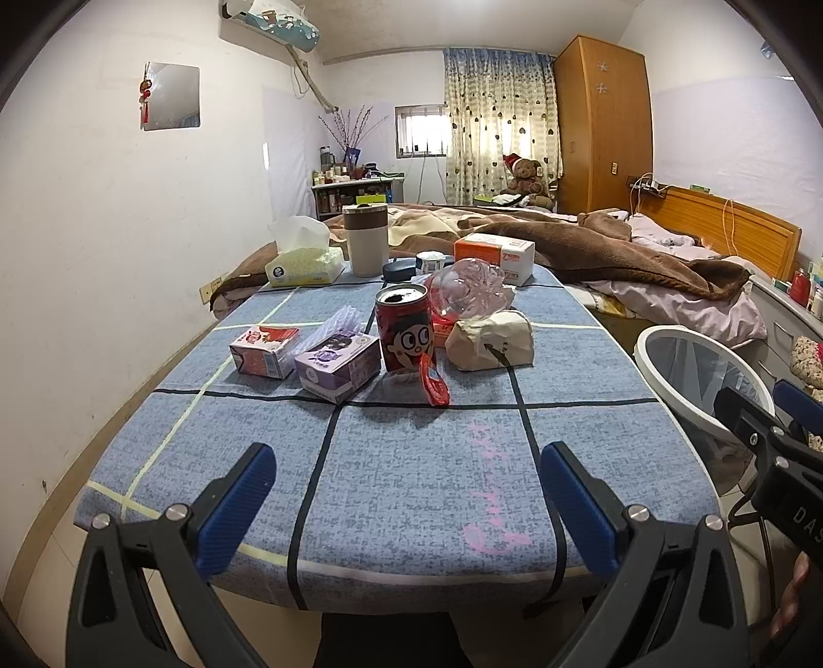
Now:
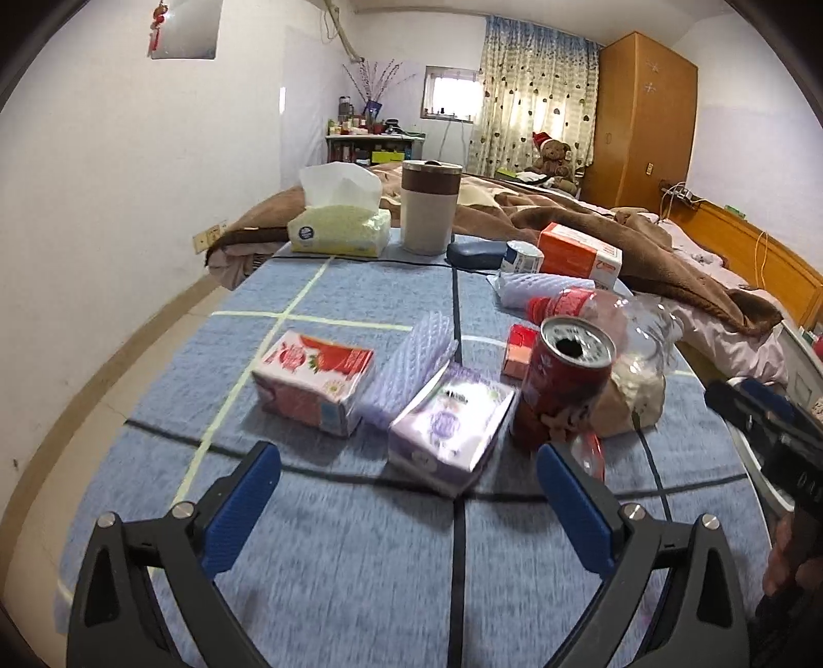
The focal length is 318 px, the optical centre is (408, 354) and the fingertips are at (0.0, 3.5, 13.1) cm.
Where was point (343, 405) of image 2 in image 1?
[275, 354]
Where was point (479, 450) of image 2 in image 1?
[340, 365]
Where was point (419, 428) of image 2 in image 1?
[309, 357]
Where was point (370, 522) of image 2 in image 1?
[284, 416]
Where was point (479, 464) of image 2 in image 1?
[344, 376]
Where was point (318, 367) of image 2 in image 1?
[266, 340]
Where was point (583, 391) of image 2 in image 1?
[406, 322]
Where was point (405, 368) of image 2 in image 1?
[317, 336]
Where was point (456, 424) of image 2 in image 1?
[333, 355]
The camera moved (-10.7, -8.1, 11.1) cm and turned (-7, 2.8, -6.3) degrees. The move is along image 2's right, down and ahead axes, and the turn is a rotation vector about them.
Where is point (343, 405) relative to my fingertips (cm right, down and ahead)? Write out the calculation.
In image 1: (275, 354)
Lens distortion: small
Corrected for the turn = (275, 354) rotated by (7, -2.8, 6.3) degrees = (258, 299)
Shift in y = 299 − 405 = -106 px
Pixels from centre = 299 − 354 = -55 px
Depth = (focal length × move down − pixels from centre × move ahead) / shift = (318 × (-8.1) − (-55) × 11.1) / (-106) = (-2575.8 − (-610.5)) / (-106) = -1965.3 / (-106) = 18.5 cm
Right of the camera = (x − centre x) × depth / focal length = (343 − 408) × 18.5 / 318 = -3.8 cm
Down from the camera = (y − centre y) × depth / focal length = (405 − 354) × 18.5 / 318 = 3.0 cm
From the fingertips = (right, down, depth) − fingertips = (-3.8, 3.0, 18.5) − (0.0, 3.5, 13.1) = (-3.8, -0.5, 5.4) cm
Is that point where the fingertips would close? no
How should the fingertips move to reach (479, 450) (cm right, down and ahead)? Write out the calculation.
In image 1: (340, 365)
Lens distortion: small
Corrected for the turn = (340, 365) rotated by (7, -2.8, 6.3) degrees = (325, 318)
Shift in x = 325 − 479 = -154 px
Pixels from centre = 325 − 408 = -83 px
Depth = (focal length × move right − pixels from centre × move ahead) / shift = (318 × (-10.7) − (-83) × 11.1) / (-154) = (-3402.6 − (-921.3)) / (-154) = -2481.3 / (-154) = 16.1 cm
Right of the camera ≈ 3.8 cm
Down from the camera ≈ 5.1 cm
From the fingertips = (right, down, depth) − fingertips = (3.8, 5.1, 16.1) − (0.0, 3.5, 13.1) = (3.8, 1.6, 3.0) cm
Is that point where the fingertips would close? no
